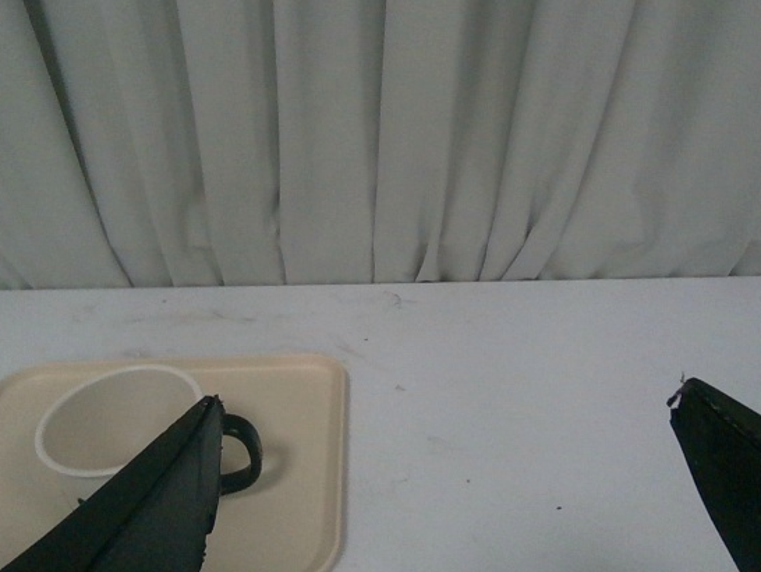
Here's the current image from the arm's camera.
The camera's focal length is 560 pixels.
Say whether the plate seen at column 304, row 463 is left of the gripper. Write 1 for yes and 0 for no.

1

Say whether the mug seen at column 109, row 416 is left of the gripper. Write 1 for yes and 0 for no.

1

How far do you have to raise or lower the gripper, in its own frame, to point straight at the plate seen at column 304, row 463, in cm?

Shift 26.4 centimeters down.

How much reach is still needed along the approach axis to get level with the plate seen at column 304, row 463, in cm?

Around 21.5 centimeters to go.

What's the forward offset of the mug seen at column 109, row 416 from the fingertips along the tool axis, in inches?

It's 8.1 inches.

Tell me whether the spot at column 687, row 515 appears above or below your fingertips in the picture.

The spot at column 687, row 515 appears below the fingertips in the picture.

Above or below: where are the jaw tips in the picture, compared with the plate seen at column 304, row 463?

The jaw tips appear above the plate seen at column 304, row 463 in the picture.

